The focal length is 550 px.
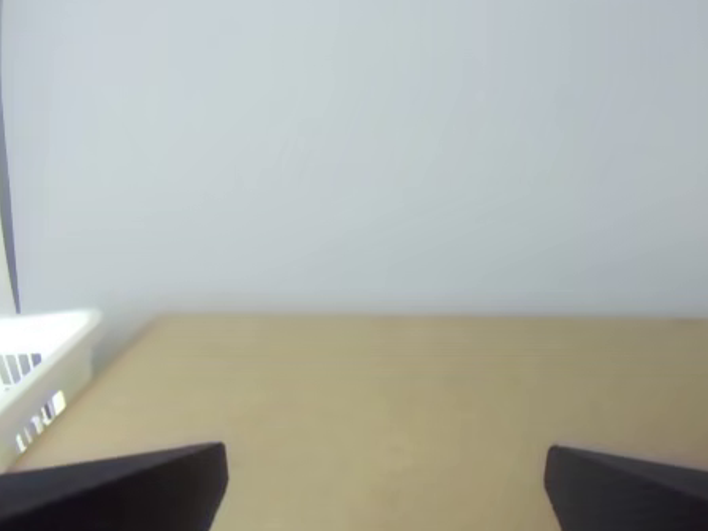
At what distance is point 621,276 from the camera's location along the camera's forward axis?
26.52 inches

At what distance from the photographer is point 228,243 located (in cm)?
70.0

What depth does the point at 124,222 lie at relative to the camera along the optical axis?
2.300ft

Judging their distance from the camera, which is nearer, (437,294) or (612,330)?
(612,330)

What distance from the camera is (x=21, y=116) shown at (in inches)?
26.25

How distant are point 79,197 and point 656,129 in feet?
2.550

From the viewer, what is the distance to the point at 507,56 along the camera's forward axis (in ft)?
1.994

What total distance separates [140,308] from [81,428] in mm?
428

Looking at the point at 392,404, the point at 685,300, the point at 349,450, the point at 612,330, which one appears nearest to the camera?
the point at 349,450

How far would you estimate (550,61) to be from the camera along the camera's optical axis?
0.605 meters

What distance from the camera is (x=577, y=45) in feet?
1.951

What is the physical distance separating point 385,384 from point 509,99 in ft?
1.343

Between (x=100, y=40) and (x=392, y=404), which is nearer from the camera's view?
(x=392, y=404)

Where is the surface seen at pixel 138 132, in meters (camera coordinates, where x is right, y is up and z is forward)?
(-0.282, 0.178, 0.664)

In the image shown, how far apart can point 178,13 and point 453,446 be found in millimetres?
600

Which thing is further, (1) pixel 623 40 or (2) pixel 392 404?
(1) pixel 623 40

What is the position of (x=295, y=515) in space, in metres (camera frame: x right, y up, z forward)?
(-0.031, -0.124, 0.252)

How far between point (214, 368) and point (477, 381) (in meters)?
0.199

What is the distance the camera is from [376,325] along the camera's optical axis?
482mm

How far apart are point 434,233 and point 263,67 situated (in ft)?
0.974

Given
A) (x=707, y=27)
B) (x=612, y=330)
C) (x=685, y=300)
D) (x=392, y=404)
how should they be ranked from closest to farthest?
(x=392, y=404) < (x=612, y=330) < (x=707, y=27) < (x=685, y=300)

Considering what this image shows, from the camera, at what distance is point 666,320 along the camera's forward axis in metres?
0.481

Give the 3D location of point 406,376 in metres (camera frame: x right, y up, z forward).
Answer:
(0.038, -0.081, 0.394)
